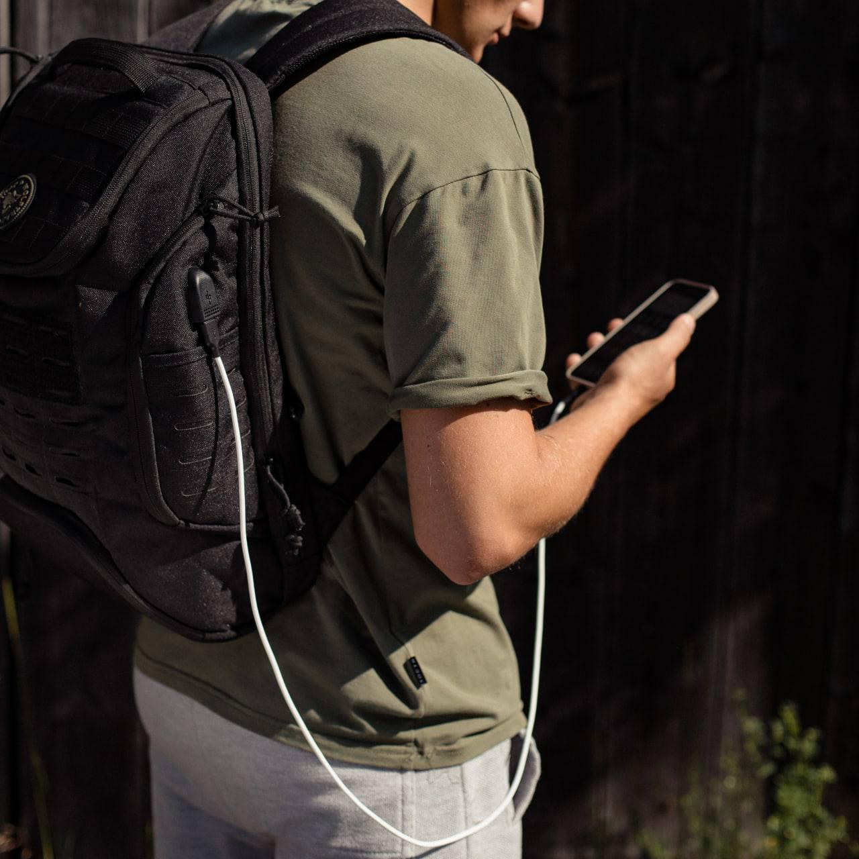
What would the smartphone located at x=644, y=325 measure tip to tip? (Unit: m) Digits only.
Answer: 0.153
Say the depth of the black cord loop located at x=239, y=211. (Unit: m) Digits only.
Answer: 1.061
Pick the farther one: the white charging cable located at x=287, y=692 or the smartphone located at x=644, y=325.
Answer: smartphone
